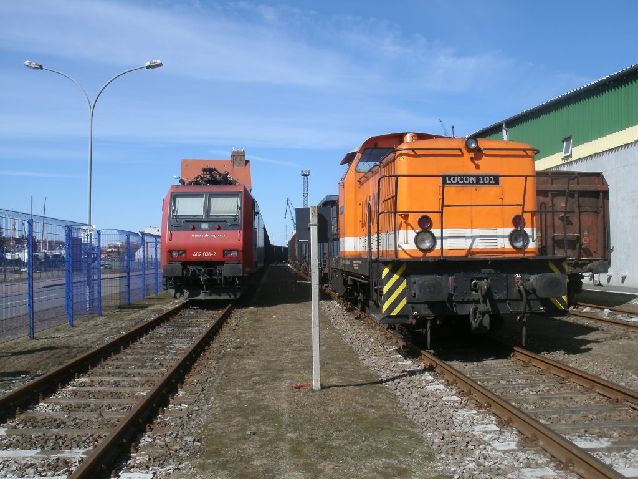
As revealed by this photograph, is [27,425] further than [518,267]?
No

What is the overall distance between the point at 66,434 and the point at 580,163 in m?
20.2

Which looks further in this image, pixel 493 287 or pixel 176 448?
pixel 493 287

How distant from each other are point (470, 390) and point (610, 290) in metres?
13.2

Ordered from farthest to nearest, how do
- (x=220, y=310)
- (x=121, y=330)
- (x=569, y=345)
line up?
(x=220, y=310), (x=121, y=330), (x=569, y=345)

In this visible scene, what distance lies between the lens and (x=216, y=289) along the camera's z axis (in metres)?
13.9

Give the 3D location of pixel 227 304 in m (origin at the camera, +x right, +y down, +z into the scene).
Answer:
(-2.73, 1.95, 15.26)

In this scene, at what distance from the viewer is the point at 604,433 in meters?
4.38

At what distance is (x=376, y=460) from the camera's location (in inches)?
157

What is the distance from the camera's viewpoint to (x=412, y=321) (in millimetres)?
6965

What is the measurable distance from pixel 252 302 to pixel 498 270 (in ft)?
34.3

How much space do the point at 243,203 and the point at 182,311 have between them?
11.0ft

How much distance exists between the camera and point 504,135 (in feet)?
83.9

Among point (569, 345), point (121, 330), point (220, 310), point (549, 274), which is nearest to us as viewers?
point (549, 274)

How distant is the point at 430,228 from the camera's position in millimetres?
7164

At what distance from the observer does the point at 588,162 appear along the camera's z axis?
1923 centimetres

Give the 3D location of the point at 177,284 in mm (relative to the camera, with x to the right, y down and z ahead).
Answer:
(-3731, 1178, 13469)

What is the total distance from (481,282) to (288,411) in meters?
3.15

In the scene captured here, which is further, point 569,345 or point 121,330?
point 121,330

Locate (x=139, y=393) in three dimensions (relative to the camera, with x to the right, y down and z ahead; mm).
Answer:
(-2073, 1778, 5875)

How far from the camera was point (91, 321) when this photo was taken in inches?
465

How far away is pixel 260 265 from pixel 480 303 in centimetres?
1449

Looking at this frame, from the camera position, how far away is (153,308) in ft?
47.0
